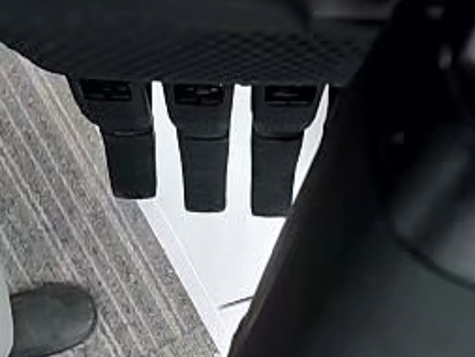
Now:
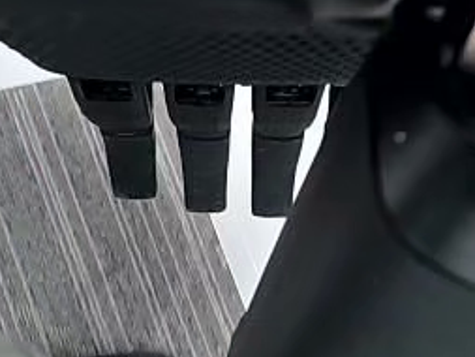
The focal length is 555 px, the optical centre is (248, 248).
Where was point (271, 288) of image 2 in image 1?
on the gripper
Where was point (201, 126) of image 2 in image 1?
on the gripper
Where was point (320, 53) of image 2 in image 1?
on the gripper
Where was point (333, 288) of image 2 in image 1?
on the gripper
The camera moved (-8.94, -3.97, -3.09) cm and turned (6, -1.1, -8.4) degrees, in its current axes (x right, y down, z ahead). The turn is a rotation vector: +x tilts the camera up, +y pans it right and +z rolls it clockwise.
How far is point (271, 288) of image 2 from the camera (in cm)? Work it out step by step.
Match in image 1: it moves with the camera, so can't triangulate
Depth ≈ 5.7 cm
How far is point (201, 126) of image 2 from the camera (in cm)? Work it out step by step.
Match in image 1: it moves with the camera, so can't triangulate
Depth ≈ 12.8 cm
